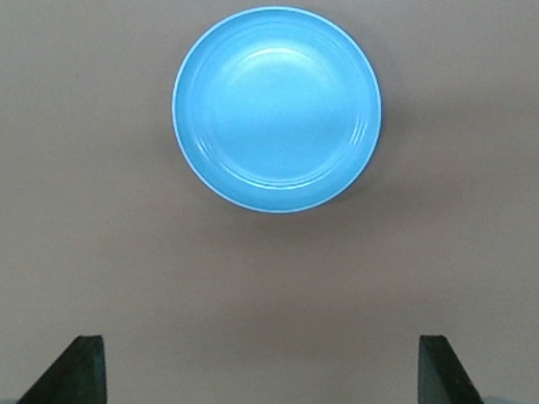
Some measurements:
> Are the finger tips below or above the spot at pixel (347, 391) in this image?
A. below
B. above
B
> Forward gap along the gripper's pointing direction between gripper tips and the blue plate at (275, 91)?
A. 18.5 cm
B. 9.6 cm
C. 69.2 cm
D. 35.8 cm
D
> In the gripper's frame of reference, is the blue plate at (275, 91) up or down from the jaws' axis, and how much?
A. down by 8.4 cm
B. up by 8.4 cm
B
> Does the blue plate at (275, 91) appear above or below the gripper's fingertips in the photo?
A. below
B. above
B
